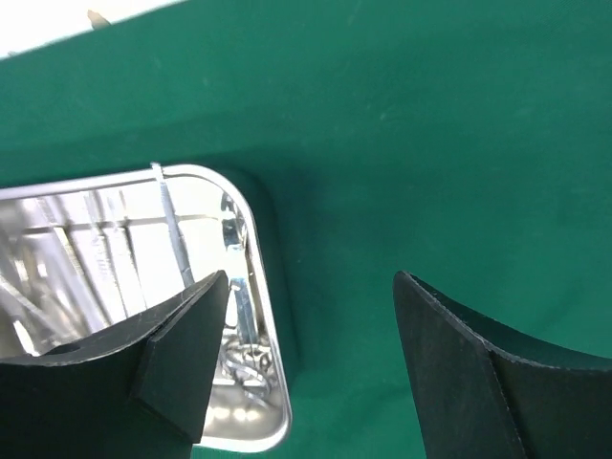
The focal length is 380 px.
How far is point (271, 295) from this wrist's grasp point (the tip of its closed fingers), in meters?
0.064

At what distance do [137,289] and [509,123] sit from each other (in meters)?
0.237

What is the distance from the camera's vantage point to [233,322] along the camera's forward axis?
238 mm

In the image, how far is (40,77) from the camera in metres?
0.217

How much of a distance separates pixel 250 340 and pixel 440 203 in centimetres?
14.1

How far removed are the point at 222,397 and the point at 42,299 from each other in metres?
0.151

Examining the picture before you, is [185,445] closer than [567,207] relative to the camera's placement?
Yes

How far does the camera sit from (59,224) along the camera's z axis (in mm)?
247

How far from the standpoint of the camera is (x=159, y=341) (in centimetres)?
8.4

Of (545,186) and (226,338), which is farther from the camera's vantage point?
(226,338)

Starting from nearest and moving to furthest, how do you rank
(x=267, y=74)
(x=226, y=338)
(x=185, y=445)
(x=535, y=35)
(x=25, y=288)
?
(x=185, y=445) → (x=535, y=35) → (x=267, y=74) → (x=226, y=338) → (x=25, y=288)

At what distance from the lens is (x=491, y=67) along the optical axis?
0.165m

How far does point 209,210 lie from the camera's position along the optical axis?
21.8 cm

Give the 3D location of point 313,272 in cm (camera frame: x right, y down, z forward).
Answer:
(0.0, 2.1, 21.5)

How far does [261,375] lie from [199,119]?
16.0 centimetres

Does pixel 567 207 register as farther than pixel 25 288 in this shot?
No

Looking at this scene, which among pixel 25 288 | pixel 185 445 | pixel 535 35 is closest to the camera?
pixel 185 445

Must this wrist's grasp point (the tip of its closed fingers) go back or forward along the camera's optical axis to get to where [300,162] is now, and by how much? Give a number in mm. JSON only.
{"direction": "forward", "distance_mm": 48}

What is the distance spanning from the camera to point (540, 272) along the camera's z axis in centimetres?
18.6

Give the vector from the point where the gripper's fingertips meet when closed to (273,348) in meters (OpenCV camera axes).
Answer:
(-0.018, 0.036, 0.030)

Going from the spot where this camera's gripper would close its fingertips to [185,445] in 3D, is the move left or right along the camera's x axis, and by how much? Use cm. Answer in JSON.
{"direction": "left", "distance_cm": 3.4}

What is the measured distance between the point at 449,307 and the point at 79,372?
0.285 ft

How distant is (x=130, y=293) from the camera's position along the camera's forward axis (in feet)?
0.823

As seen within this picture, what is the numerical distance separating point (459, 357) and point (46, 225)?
27.1 cm

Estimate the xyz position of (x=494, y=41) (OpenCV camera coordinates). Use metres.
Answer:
(0.079, -0.084, 0.162)

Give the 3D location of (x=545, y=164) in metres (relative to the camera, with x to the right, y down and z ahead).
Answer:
(0.107, -0.032, 0.171)

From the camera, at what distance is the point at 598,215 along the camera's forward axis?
0.172 metres
